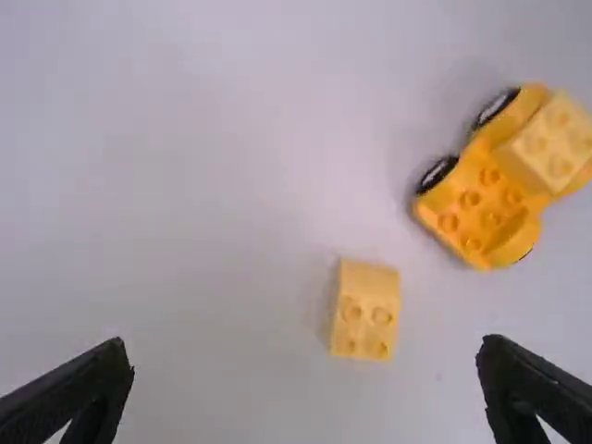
The gripper needs to line up with the paler yellow block at (553, 143); what side-to-side move does that take? Answer in cm.
11.6 cm right
Am I to the right of the loose yellow block at (365, 309), meaning I should slide left? Return a boolean.
False
How far do you have to raise or lower the gripper, in its own frame, to point straight at the paler yellow block at (553, 143)? Answer in cm.
3.4 cm up
Would a 5.5 cm advance of the TCP along its approach vector fall short of the paler yellow block at (553, 143)? Return a boolean.
True
Along the direction of approach, how far does the loose yellow block at (365, 309) lie ahead of the tips? Answer in cm.
Roughly 7.3 cm
